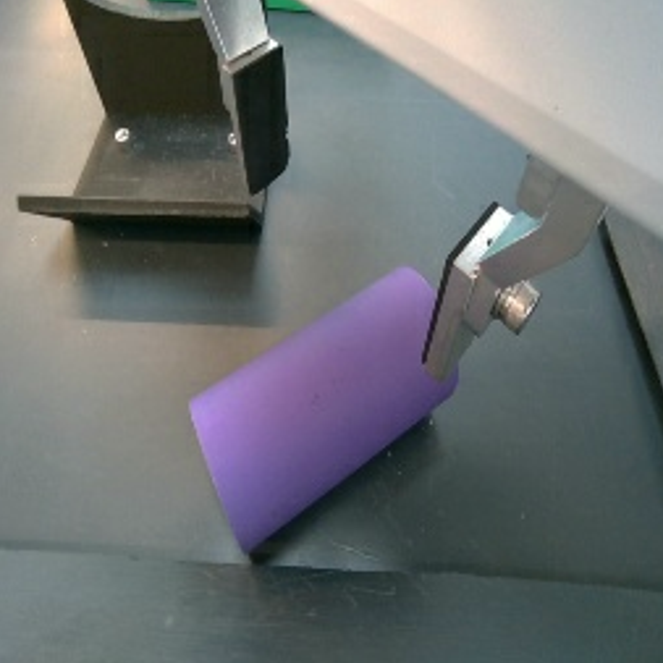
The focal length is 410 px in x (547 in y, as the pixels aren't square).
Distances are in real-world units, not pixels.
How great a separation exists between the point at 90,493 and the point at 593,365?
247 millimetres

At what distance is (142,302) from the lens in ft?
0.732

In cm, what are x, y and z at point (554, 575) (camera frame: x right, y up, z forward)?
(9.2, -7.5, 16.9)

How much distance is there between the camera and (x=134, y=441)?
0.190m

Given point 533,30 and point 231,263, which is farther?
point 231,263

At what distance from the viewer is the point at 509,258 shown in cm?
9.8

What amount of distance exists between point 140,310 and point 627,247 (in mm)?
271

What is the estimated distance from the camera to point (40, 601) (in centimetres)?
14.0

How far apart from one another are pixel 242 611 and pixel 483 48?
14.1 cm

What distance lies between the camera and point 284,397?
14.6cm

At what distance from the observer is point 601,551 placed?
0.172 m

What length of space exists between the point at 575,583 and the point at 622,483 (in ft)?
0.145

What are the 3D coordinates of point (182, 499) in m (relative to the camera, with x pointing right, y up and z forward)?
(-0.066, -0.056, 0.179)

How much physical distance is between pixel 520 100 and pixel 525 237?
1.27 inches

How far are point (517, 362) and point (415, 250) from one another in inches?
2.89

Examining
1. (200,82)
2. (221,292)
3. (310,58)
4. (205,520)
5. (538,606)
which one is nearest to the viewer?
(538,606)

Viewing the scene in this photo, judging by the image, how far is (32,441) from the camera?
0.620ft

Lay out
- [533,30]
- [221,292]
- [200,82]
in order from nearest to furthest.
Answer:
[533,30] → [221,292] → [200,82]

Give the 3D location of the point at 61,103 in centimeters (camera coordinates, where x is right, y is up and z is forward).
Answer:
(-20.1, 12.7, 29.8)

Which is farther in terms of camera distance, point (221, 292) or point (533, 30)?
point (221, 292)

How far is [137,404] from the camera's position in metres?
0.198

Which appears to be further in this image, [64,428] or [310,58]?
[310,58]

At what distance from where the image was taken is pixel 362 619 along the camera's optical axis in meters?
0.138
